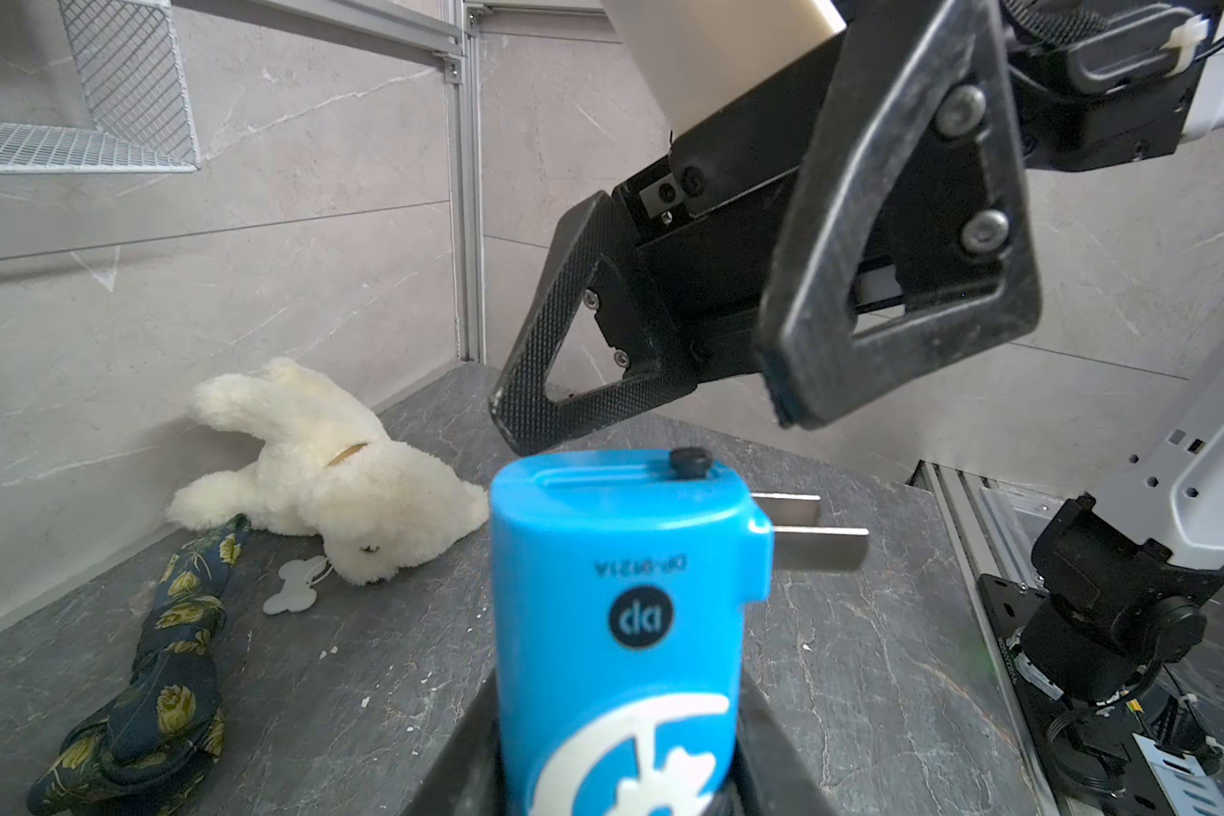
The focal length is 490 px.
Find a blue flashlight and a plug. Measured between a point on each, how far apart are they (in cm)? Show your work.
Blue flashlight: pixel (616, 620), depth ~ 6.0 cm
Plug: pixel (813, 530), depth ~ 9.1 cm
Gap in the image plane ~ 3.7 cm
Depth gap = 9.1 - 6.0 = 3.1 cm
Distance = sqrt(gap in the image plane**2 + depth gap**2) = sqrt(3.7**2 + 3.1**2) = 4.8 cm
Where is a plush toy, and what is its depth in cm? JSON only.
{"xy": [314, 469], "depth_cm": 40.0}
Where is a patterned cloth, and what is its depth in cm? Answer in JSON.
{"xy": [156, 679], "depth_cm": 29.4}
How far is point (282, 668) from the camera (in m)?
0.351
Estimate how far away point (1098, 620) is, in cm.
34.7
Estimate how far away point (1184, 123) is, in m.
0.195
